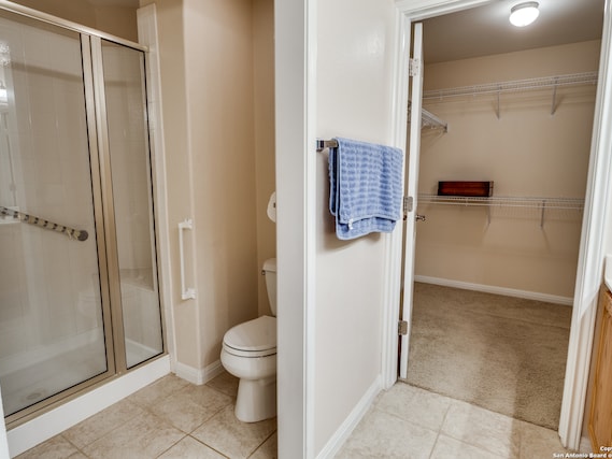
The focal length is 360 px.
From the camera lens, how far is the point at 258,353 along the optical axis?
1.80 metres

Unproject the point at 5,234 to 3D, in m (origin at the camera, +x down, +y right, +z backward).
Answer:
(0.03, -1.57, -1.87)

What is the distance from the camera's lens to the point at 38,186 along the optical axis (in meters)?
1.94

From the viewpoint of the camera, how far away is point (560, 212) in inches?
139

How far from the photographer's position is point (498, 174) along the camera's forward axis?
12.3ft

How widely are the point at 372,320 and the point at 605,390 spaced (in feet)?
3.27

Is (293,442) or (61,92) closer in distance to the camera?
(293,442)

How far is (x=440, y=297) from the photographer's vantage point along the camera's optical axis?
12.7 feet

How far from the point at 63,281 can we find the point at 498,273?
3918 millimetres

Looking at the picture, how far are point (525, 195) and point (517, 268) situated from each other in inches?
29.9

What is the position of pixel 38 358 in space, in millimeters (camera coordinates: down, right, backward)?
(717, -1488, -1993)

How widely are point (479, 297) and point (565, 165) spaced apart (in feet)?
4.96

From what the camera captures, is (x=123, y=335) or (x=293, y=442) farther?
(x=123, y=335)

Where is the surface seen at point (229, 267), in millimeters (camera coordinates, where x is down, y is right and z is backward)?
(247, -501, -2370)

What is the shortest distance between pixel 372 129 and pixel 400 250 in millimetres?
754

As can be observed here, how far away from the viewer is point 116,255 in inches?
82.1

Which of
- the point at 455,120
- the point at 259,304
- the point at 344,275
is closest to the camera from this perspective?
the point at 344,275

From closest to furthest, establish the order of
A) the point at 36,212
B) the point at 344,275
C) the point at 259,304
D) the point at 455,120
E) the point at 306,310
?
the point at 306,310
the point at 344,275
the point at 36,212
the point at 259,304
the point at 455,120

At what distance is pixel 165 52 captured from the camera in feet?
6.69

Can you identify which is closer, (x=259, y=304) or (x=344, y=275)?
(x=344, y=275)

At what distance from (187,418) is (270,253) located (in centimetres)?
111

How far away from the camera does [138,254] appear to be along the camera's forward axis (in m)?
2.26

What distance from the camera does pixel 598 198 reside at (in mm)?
1542
